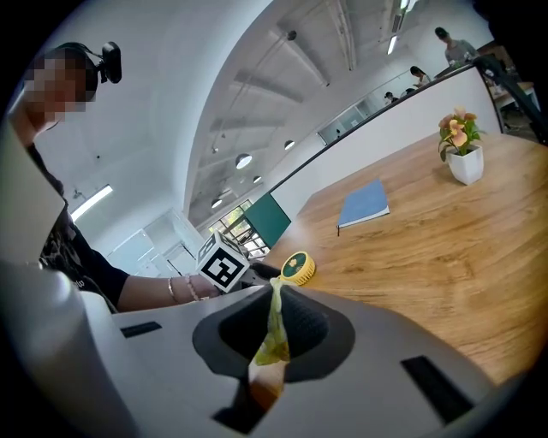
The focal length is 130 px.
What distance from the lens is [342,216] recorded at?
0.39 meters

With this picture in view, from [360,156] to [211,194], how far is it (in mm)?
5696

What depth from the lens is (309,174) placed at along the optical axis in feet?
2.94

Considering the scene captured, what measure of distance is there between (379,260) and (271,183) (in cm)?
672.4

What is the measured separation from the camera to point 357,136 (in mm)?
596

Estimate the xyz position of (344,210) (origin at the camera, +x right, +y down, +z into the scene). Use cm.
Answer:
(22.6, -3.5, 40.4)

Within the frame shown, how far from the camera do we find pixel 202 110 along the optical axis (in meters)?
1.06

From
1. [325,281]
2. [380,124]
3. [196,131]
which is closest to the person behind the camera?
[325,281]

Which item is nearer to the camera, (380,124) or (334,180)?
(380,124)

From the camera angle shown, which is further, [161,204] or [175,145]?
[161,204]

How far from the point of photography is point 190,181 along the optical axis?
2.23 metres

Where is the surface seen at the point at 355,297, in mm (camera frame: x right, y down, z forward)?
(122, 118, 166)

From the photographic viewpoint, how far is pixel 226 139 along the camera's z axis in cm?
351.9

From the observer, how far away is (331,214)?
468 mm

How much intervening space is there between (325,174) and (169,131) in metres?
2.50

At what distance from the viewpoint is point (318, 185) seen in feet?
2.98

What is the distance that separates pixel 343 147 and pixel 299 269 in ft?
2.54
